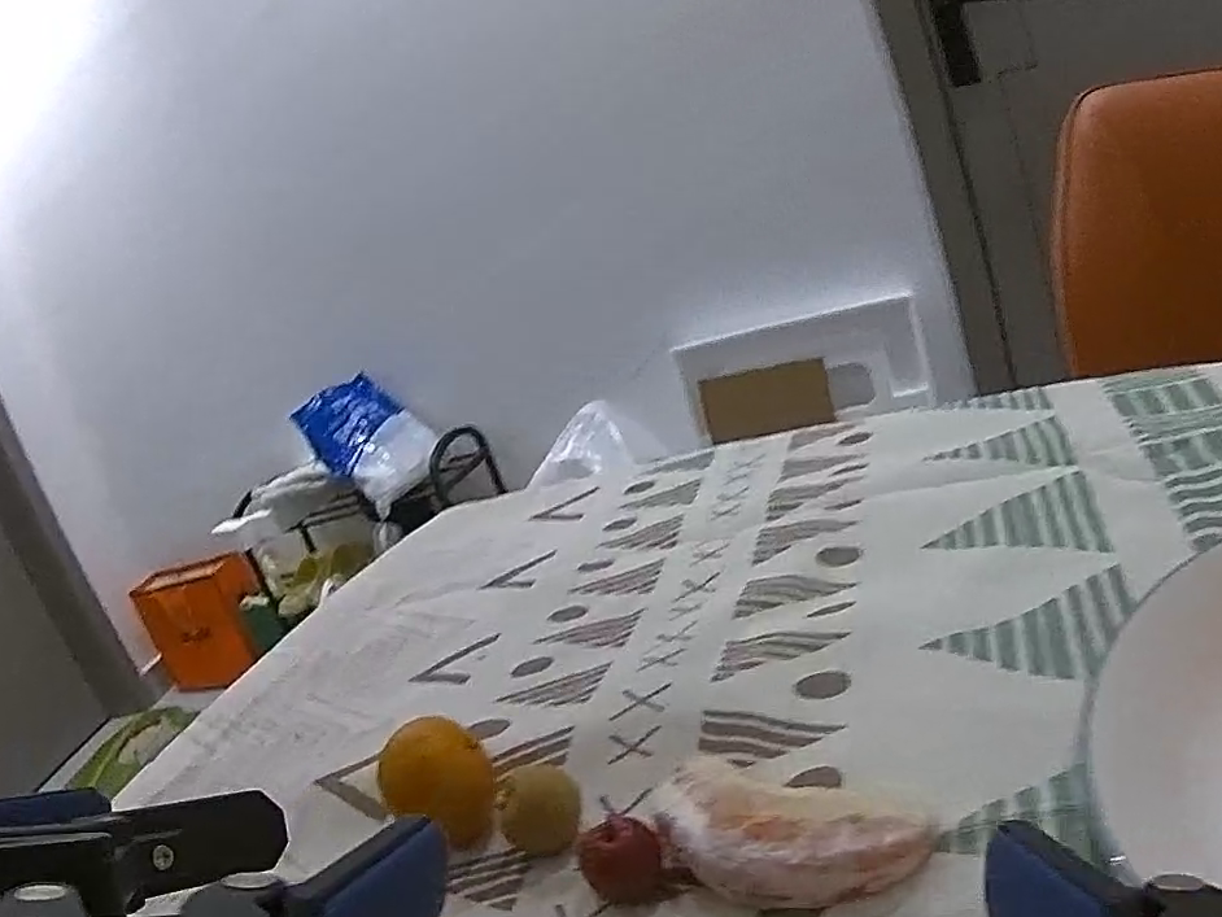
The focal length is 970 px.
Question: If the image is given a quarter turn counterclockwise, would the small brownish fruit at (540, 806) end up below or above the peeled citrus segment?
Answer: Below.

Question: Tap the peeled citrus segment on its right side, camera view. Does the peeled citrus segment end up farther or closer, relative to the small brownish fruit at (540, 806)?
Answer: Closer.

